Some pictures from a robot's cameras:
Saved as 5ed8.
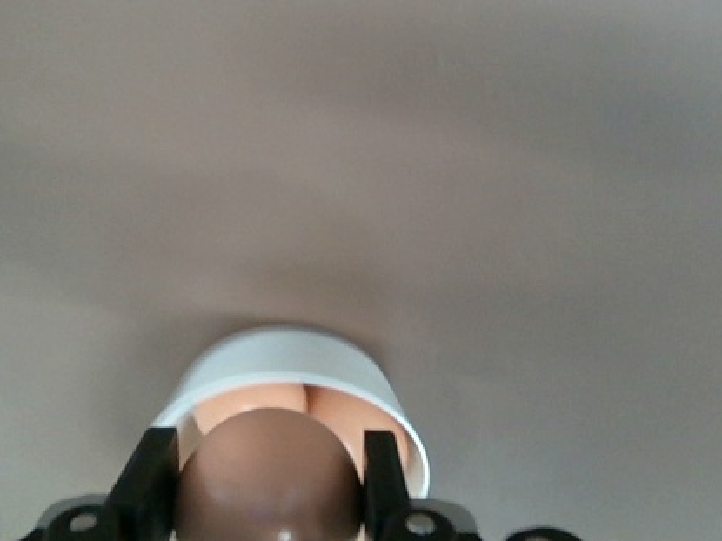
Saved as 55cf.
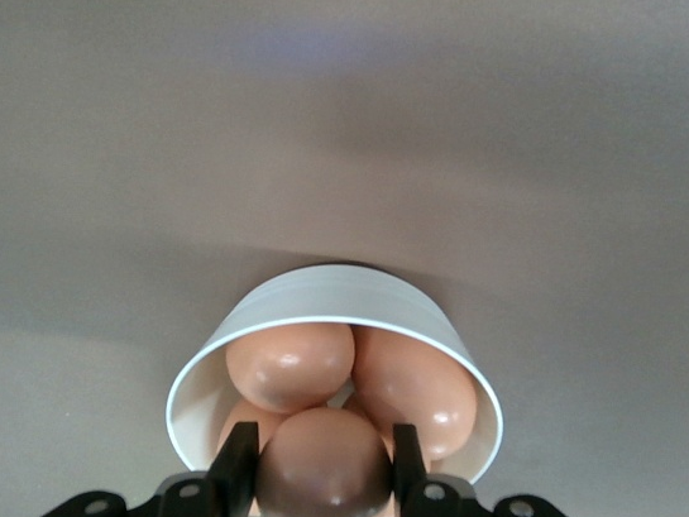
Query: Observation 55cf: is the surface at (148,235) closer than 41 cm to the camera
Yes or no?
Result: Yes.
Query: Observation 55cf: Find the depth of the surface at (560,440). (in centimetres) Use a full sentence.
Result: Along the camera's viewing axis, the surface at (560,440) is 23.5 cm out.
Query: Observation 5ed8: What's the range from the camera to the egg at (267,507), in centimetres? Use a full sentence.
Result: Seen from the camera, the egg at (267,507) lies at a depth of 13.8 cm.
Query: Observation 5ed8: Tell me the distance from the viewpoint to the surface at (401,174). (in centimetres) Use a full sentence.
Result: The surface at (401,174) appears at a camera distance of 25.7 cm.
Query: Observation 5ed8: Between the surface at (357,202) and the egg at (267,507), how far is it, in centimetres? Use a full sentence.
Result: The estimated distance from the surface at (357,202) to the egg at (267,507) is 14.5 cm.
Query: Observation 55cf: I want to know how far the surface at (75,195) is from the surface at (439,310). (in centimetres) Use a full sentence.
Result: The distance of the surface at (75,195) from the surface at (439,310) is about 13.5 cm.
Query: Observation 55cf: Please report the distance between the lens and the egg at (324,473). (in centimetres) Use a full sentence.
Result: The distance from the camera to the egg at (324,473) is 13.3 cm.
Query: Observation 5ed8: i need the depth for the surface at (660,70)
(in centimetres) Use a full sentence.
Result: The picture puts the surface at (660,70) at a depth of 24.1 cm.
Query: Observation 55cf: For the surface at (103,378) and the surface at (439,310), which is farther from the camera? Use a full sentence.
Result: Of the surface at (103,378) and the surface at (439,310), the one sitting further away is the surface at (103,378).
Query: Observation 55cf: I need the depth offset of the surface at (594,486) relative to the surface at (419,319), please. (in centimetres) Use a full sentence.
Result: With the surface at (419,319) set to zero depth, the surface at (594,486) sits at 10.1 cm.
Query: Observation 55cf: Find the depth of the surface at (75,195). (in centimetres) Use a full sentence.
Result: In camera coordinates, the surface at (75,195) has a depth of 17.1 cm.
